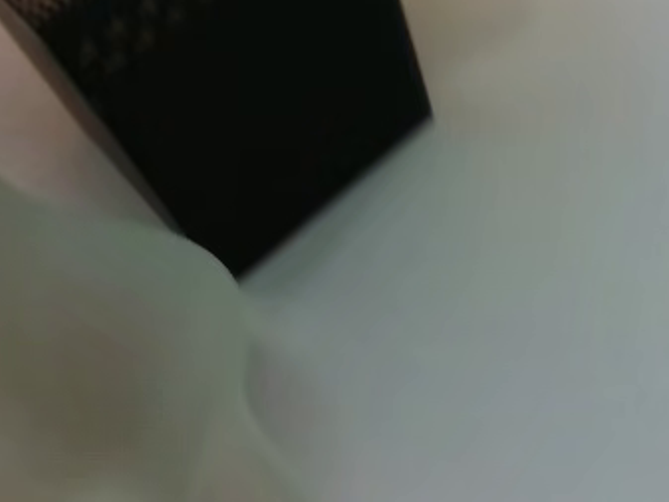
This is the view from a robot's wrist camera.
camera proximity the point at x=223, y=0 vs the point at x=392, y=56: point at x=223, y=0
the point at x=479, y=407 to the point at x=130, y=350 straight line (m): 0.082
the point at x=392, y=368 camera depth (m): 0.296
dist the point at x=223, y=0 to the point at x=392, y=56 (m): 0.060
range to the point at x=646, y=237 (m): 0.296
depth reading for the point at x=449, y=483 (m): 0.279
